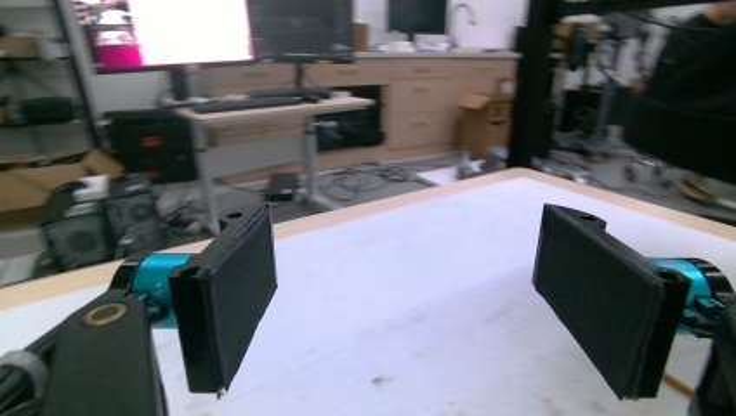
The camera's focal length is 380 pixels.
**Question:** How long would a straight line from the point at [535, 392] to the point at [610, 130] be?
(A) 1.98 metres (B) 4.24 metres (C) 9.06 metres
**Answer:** B

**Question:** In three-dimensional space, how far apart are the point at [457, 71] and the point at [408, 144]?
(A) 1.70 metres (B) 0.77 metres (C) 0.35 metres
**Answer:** B

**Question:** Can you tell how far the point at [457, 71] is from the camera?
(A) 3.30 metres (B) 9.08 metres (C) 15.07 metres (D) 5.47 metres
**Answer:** A

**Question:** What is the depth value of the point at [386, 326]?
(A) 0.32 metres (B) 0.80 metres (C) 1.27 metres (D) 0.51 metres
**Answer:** A

